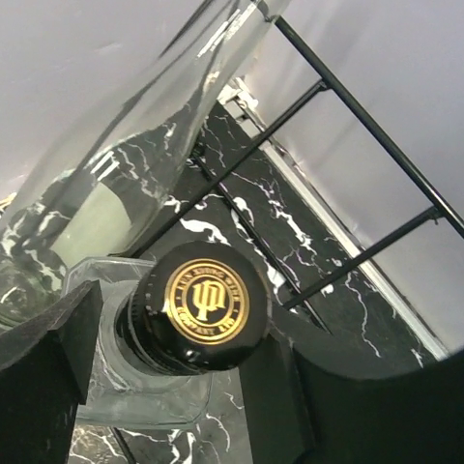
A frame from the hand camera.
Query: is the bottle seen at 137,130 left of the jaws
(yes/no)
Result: Yes.
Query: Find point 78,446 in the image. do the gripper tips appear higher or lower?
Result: Higher.
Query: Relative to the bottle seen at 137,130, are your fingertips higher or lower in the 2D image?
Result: Lower.
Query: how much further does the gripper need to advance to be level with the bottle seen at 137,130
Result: About 5.7 in.
